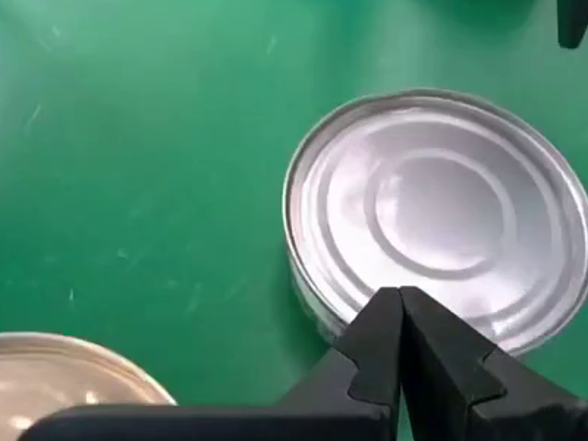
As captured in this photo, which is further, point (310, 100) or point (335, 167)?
point (310, 100)

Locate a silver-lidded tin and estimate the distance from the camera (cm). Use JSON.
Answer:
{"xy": [437, 224], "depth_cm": 11.7}

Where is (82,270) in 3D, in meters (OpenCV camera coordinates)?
(-0.063, 0.015, 0.153)

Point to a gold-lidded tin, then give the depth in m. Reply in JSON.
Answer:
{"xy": [21, 402], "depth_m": 0.117}

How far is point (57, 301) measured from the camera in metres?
0.148

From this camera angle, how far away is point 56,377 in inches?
4.70

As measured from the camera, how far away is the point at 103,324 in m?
0.144

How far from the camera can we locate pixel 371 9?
0.216m

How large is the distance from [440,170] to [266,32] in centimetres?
11.9

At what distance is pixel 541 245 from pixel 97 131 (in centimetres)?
15.3

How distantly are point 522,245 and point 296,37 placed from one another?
0.453ft

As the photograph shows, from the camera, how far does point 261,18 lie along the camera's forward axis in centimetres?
21.2

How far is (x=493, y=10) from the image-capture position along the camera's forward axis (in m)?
0.218

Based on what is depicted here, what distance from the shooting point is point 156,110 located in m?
0.185

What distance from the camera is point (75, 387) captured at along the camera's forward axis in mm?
118

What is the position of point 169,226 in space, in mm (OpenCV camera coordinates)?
(-40, 2, 160)

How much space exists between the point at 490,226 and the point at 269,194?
7.8cm

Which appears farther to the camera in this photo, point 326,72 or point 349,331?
point 326,72

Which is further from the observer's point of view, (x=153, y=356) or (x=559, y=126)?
(x=559, y=126)
